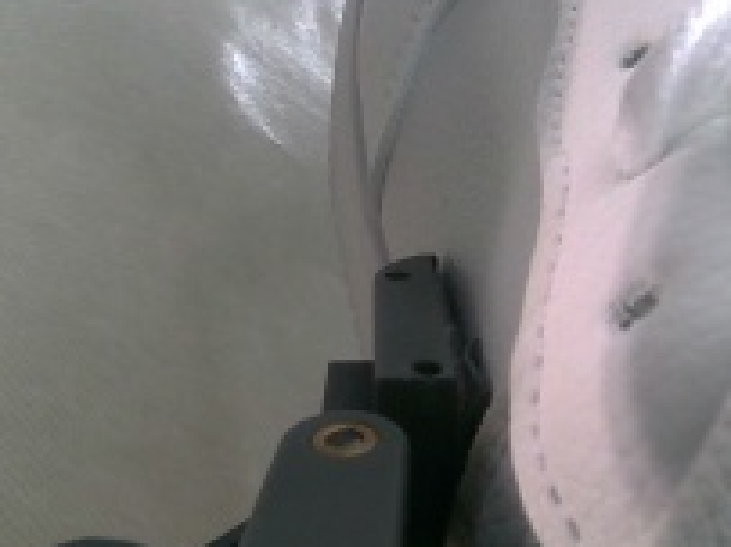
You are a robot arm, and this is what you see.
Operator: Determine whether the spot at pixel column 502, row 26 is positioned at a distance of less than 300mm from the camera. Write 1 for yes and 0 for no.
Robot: 1
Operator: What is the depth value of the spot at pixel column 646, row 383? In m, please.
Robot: 0.066m
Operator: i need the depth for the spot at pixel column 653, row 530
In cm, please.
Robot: 6.0cm
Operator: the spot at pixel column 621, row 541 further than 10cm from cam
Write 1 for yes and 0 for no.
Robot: 0
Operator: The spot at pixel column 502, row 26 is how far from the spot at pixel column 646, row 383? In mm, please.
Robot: 65mm
